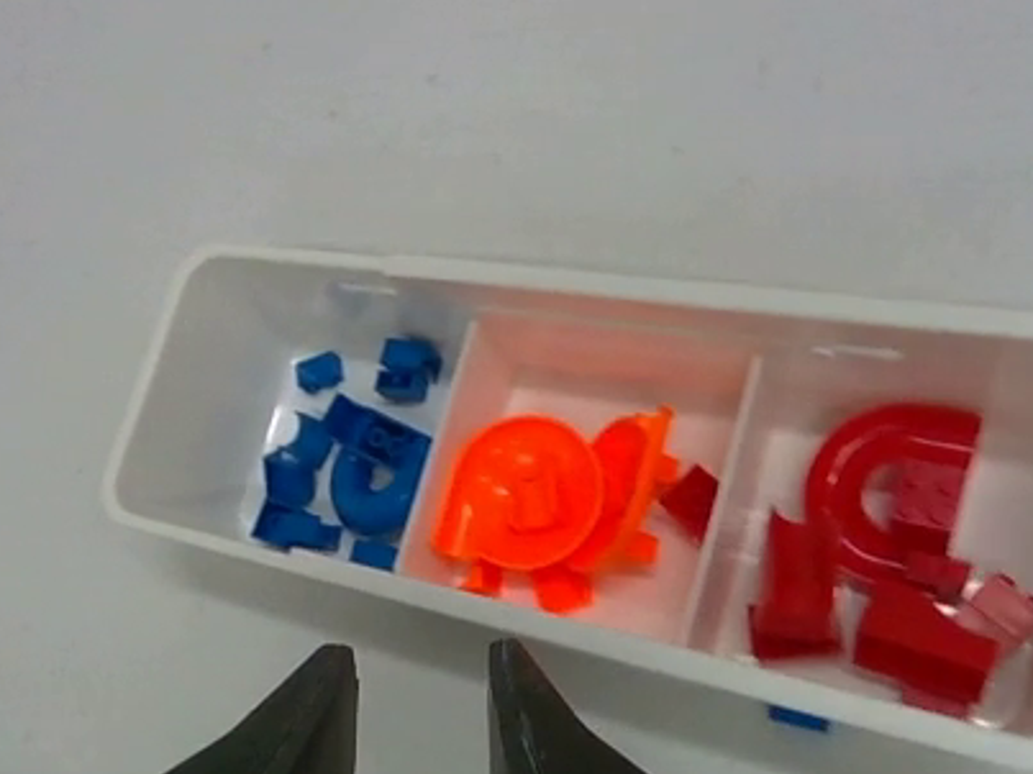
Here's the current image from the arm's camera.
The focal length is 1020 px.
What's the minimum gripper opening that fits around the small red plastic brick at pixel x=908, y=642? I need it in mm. about 21 mm
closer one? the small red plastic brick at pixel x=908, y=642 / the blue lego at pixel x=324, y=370 the small red plastic brick
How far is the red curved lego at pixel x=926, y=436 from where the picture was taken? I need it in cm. about 26.3 cm
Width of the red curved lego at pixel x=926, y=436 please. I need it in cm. about 3.7 cm
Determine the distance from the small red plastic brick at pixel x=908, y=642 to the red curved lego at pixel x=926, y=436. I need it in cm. about 5.5 cm
